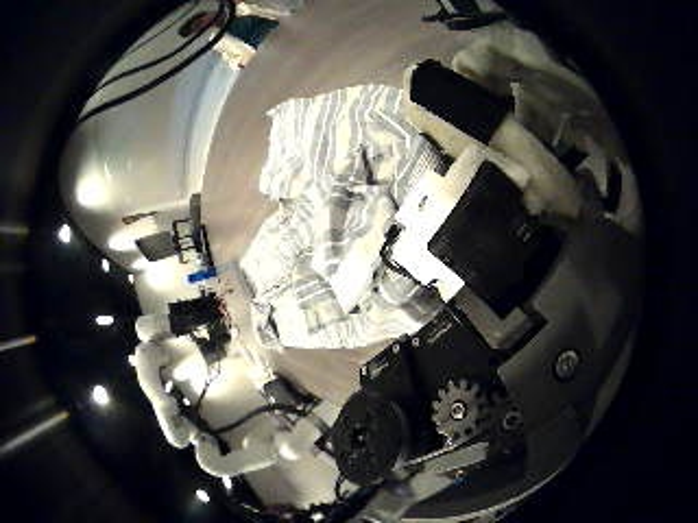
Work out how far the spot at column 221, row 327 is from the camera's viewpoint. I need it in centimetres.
approx. 36.6 centimetres
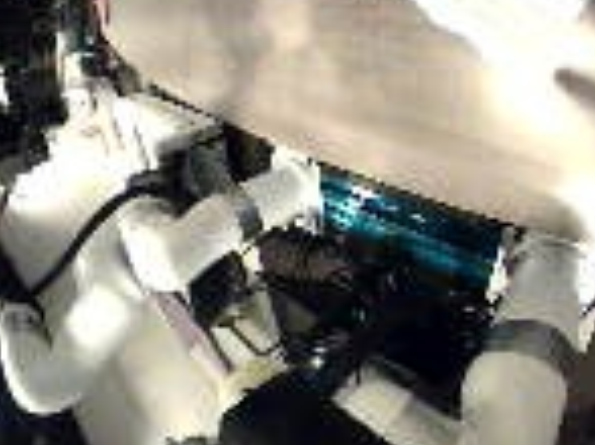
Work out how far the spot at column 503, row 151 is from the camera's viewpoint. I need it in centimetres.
approx. 21.1 centimetres
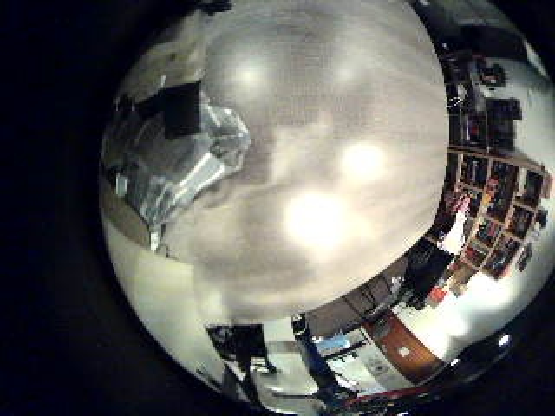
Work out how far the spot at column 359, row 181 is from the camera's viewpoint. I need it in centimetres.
approx. 18.2 centimetres
